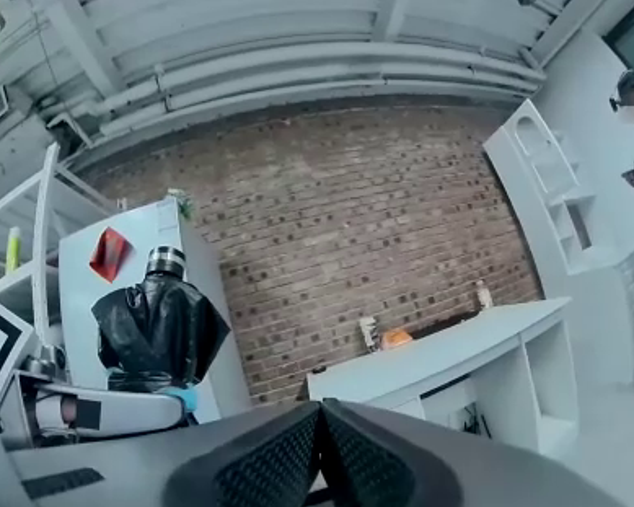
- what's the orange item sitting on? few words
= the low white shelf unit
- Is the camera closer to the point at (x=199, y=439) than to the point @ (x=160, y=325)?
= Yes.
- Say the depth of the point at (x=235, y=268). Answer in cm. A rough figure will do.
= 133
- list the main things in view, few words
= brick wall, pipes, white shelves, robot arm, gripper
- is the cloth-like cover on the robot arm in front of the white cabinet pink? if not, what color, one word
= black
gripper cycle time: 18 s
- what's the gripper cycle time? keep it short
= 18 s
